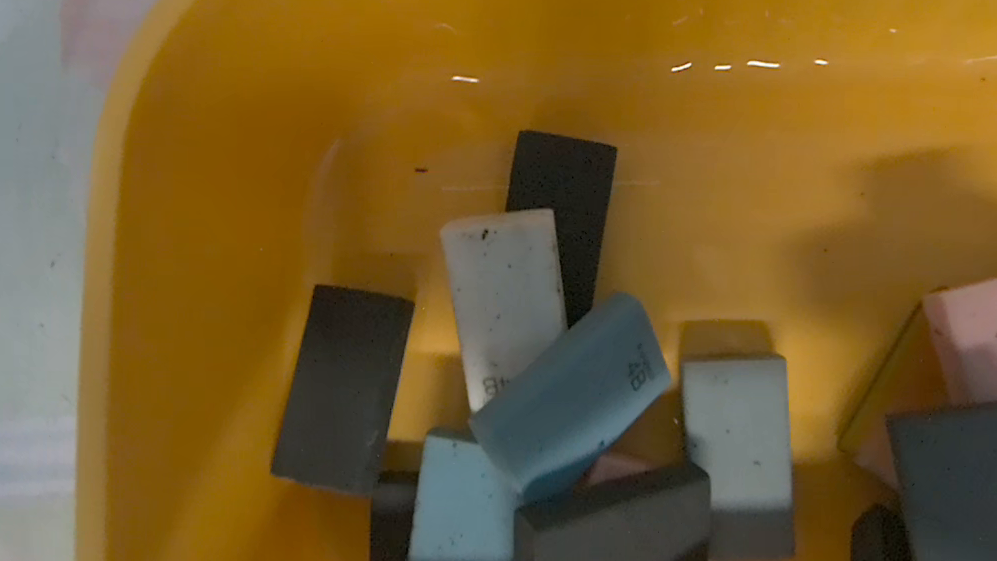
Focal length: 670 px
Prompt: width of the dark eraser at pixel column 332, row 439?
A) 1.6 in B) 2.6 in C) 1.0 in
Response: C

